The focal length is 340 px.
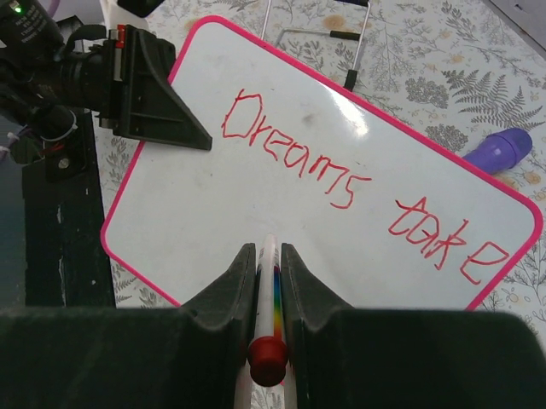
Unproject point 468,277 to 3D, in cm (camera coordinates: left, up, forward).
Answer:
(-16.3, -5.8, 27.7)

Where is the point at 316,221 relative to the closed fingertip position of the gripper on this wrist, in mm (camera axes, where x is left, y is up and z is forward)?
(-40, 7, 154)

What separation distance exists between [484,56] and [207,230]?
50.9 cm

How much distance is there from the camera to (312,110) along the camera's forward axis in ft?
0.955

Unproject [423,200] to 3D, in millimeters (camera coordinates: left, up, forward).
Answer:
(-126, 6, 280)

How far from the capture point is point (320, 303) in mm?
85

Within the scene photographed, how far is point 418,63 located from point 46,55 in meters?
0.505

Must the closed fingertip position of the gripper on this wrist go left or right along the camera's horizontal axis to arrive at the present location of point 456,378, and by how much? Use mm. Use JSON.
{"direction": "right", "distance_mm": 18}

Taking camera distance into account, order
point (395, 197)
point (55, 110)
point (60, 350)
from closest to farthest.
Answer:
point (60, 350) → point (395, 197) → point (55, 110)

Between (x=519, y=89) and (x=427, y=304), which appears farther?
(x=519, y=89)

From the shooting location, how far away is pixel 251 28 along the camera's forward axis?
62.0 cm

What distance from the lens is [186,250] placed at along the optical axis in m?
0.342

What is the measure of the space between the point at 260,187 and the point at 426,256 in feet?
0.518

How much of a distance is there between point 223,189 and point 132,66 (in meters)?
0.139

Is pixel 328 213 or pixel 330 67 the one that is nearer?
pixel 328 213

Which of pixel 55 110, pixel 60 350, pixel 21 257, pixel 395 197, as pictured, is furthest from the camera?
pixel 55 110

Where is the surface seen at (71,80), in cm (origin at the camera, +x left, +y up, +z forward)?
(19.7, 12.5, 32.3)

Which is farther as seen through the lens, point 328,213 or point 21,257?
point 21,257

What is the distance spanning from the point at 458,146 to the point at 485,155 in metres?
0.055

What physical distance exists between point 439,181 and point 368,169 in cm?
5.8

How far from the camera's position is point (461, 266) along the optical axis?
10.95 inches

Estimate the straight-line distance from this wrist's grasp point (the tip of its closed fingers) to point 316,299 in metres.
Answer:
0.063

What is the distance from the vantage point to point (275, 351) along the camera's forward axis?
0.081m

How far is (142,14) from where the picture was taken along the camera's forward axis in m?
0.320

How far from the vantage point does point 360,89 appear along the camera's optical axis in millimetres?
524

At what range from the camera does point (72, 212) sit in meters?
0.501

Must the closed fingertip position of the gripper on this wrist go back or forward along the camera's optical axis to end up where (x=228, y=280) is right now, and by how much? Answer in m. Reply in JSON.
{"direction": "back", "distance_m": 0.047}
